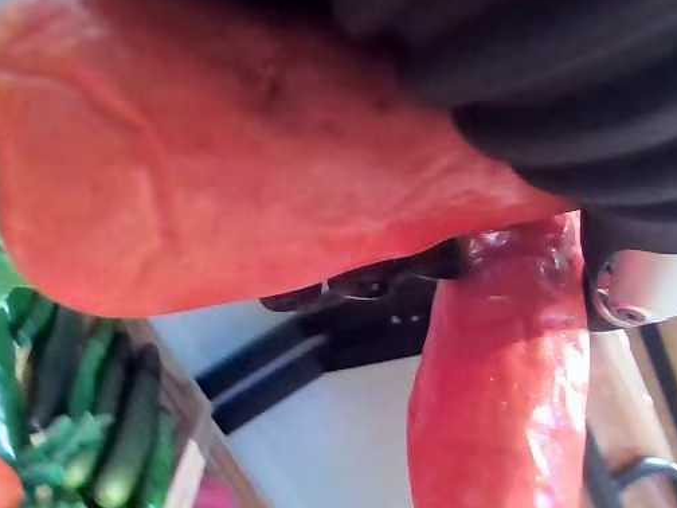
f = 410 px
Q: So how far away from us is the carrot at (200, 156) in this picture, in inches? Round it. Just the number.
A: 3
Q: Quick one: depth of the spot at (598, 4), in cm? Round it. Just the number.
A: 6
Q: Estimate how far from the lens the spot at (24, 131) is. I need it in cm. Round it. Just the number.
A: 8
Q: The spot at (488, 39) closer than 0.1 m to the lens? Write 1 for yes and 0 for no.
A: 1
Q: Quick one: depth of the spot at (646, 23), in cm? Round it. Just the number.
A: 6
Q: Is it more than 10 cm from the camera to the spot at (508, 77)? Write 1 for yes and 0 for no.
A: 0
